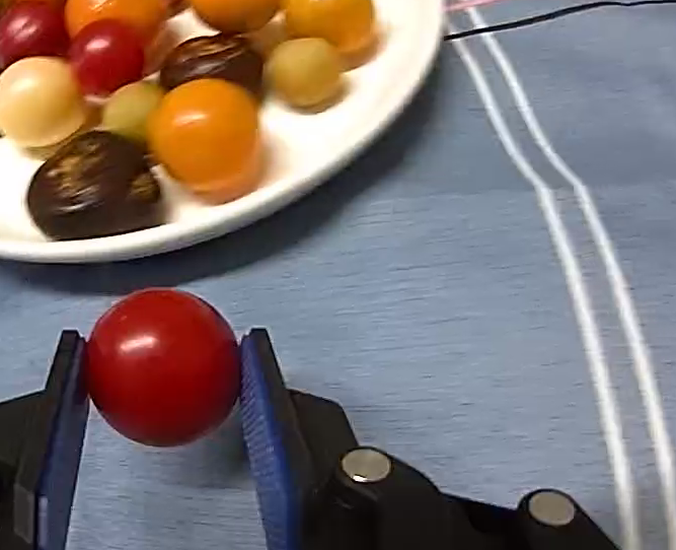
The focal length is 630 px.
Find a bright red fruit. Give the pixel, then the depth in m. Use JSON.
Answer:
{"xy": [162, 366], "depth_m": 0.111}

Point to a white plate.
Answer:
[360,97]

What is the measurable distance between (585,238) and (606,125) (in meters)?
0.06

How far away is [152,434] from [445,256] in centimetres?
10.9

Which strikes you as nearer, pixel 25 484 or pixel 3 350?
pixel 25 484

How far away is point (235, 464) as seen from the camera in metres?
0.16

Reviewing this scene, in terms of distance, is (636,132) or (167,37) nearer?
(636,132)

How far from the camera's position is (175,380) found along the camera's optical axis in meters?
0.11

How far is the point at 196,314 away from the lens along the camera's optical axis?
0.12m

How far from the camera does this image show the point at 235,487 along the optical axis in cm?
15.9

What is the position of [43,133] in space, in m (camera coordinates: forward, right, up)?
(0.218, -0.114, 0.054)

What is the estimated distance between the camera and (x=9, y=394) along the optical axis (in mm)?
176

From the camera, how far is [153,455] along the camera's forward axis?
16.5cm

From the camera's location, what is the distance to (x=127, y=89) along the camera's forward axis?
0.21 metres

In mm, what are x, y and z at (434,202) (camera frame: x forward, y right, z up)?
(203, 32, 23)

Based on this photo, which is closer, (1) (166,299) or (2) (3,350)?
(1) (166,299)

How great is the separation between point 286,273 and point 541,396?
0.284 ft

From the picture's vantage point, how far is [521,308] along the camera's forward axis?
0.589 feet

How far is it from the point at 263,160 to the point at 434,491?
0.521 ft
